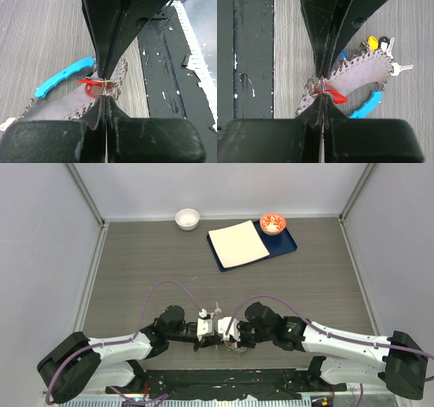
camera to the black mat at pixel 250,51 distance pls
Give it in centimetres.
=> around 21.5 cm
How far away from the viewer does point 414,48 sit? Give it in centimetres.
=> around 25.7 cm
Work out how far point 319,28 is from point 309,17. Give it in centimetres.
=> around 1.1 cm
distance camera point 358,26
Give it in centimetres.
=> around 9.3 cm
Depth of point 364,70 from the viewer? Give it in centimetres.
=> around 19.6 cm
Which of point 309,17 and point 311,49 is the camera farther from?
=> point 311,49
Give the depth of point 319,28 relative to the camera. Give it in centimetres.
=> around 9.2 cm
